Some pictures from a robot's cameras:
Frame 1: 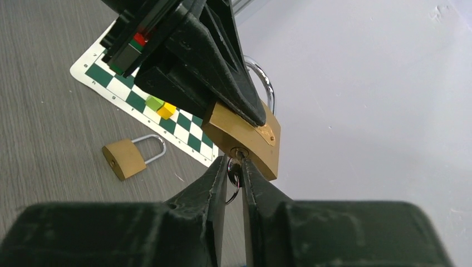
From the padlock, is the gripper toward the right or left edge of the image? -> right
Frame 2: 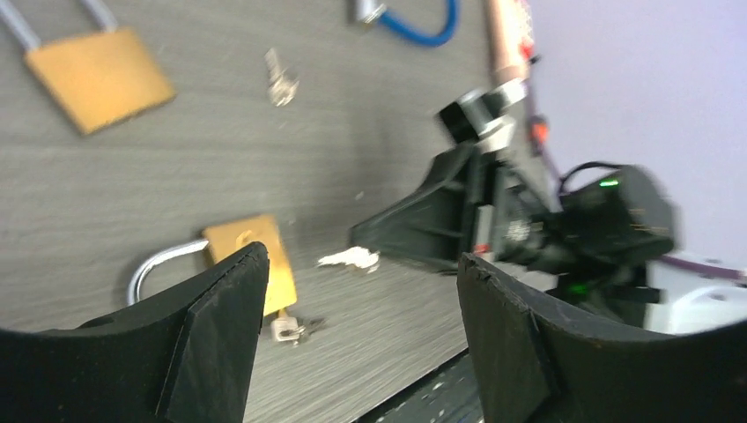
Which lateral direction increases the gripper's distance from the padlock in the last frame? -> right
